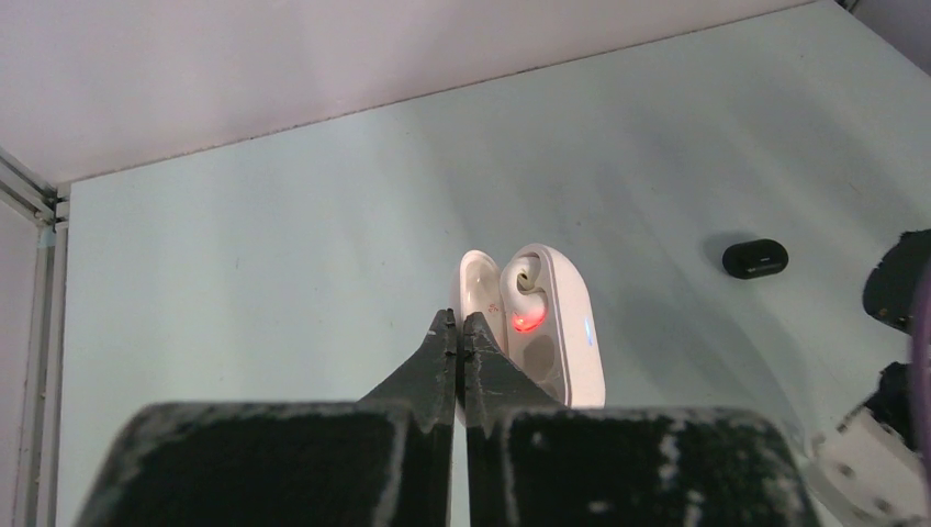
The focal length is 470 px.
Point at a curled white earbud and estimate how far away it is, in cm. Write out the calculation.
Pixel: (522, 293)
Opposite edges: (517, 258), (530, 331)
Size in pixels = sqrt((530 - 517)^2 + (331 - 258)^2) = 74 px
Real size: about 2.4 cm
Distance from the camera = focal length * real size / size in pixels = 470 * 2.4 / 74 = 15.2 cm
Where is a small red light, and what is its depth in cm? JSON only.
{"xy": [525, 324], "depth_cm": 14.8}
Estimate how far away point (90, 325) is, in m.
0.455
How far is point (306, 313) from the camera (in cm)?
46.4
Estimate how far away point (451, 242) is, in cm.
50.8
